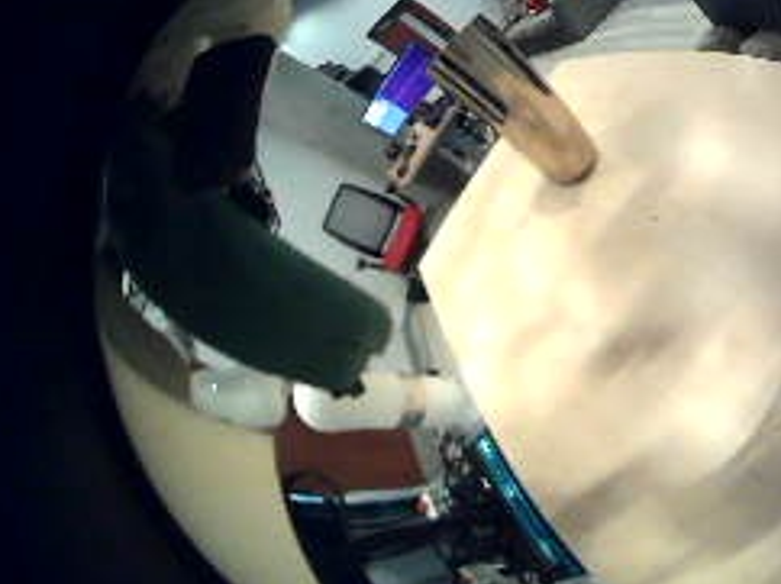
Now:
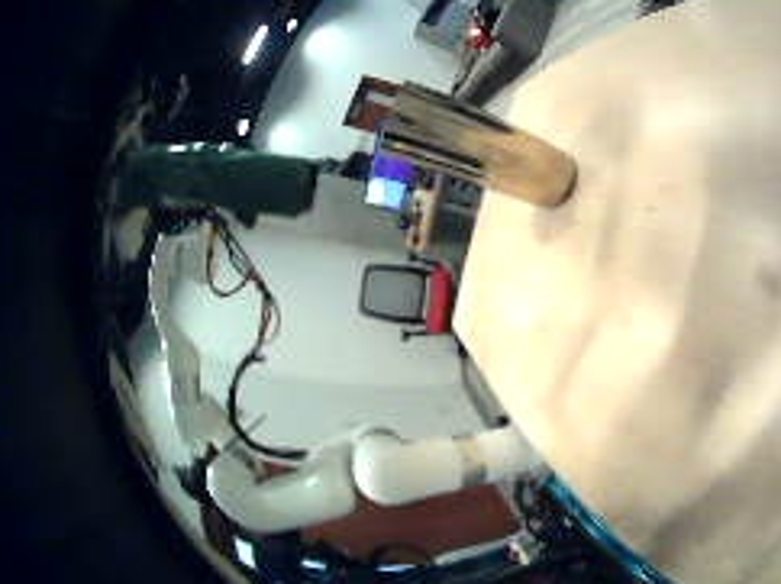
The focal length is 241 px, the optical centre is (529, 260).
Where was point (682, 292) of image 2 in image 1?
[659, 299]
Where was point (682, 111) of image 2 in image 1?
[712, 147]
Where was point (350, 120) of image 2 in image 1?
[374, 34]
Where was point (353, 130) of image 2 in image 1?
[374, 44]
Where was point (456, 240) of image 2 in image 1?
[435, 185]
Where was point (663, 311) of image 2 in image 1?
[637, 312]
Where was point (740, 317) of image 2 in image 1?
[702, 336]
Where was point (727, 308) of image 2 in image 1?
[694, 325]
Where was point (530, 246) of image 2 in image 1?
[528, 212]
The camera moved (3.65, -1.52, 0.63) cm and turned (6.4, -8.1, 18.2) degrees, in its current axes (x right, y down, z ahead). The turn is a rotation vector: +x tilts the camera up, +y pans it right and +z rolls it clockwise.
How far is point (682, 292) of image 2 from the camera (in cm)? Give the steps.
Match in image 1: (659, 299)
Lens distortion: too large to triangulate
Depth by eye ≈ 21.9 cm
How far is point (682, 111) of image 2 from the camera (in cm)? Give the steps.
Match in image 1: (712, 147)
Lens distortion: too large to triangulate
Depth by eye ≈ 23.7 cm
